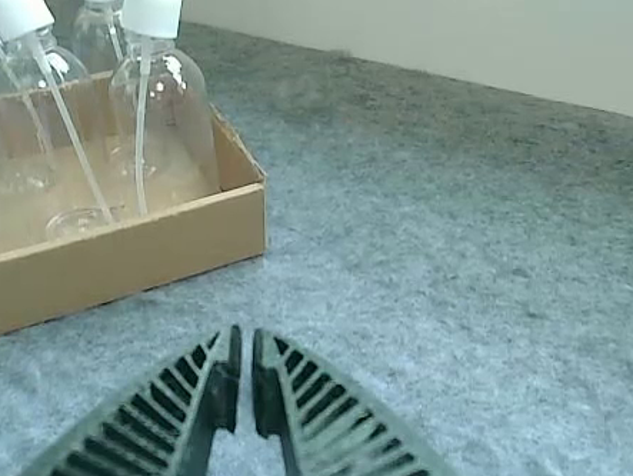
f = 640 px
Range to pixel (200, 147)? 29.0 cm
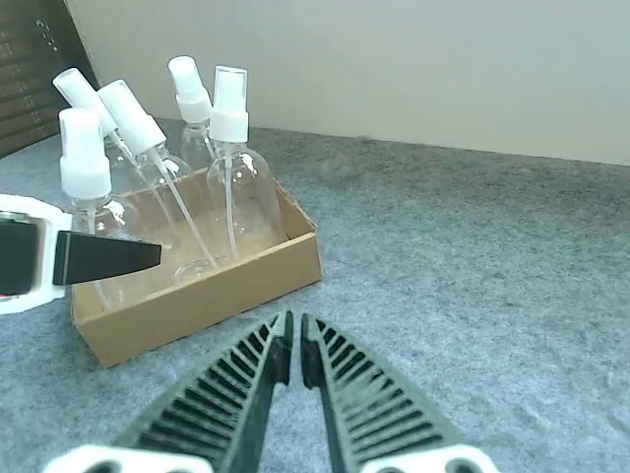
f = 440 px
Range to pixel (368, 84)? 45.7 cm
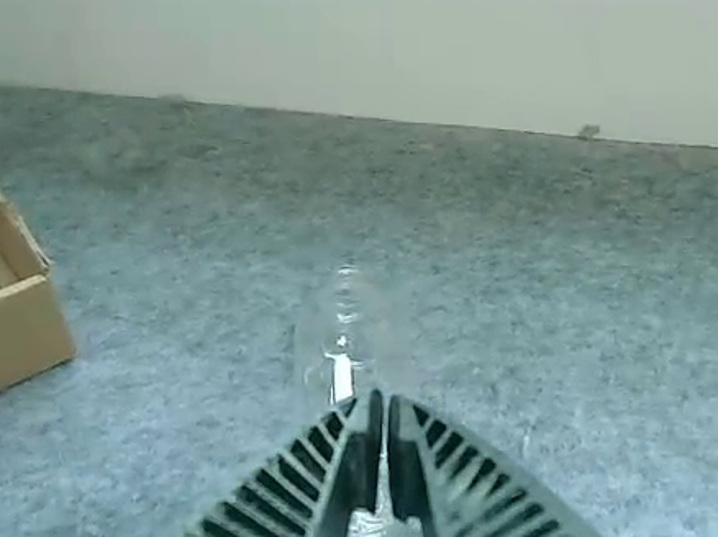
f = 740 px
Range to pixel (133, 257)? 35.6 cm
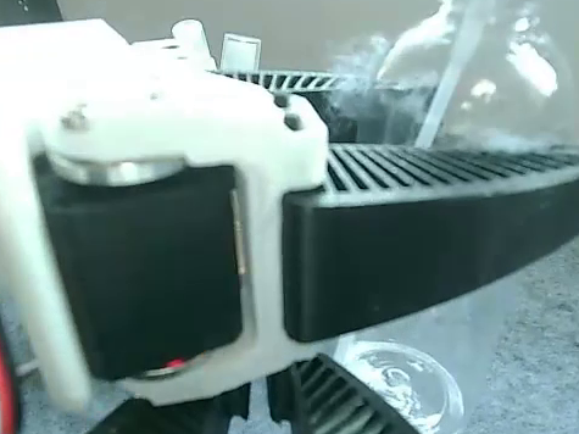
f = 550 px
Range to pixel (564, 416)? 23.0 cm
